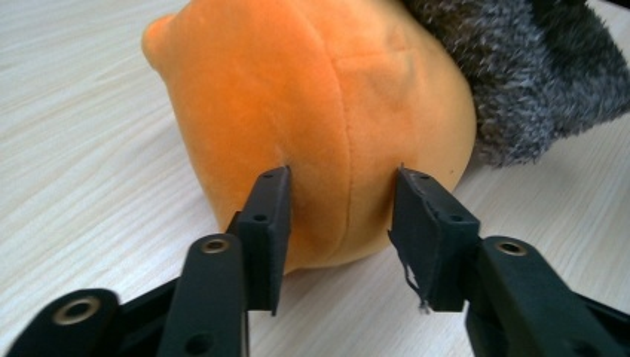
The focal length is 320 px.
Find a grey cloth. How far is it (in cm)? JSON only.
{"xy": [537, 55], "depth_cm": 13.0}
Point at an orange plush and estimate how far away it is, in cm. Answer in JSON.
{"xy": [315, 85], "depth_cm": 10.6}
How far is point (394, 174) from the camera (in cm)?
10.1
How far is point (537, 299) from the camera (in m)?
0.052
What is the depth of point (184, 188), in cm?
17.8
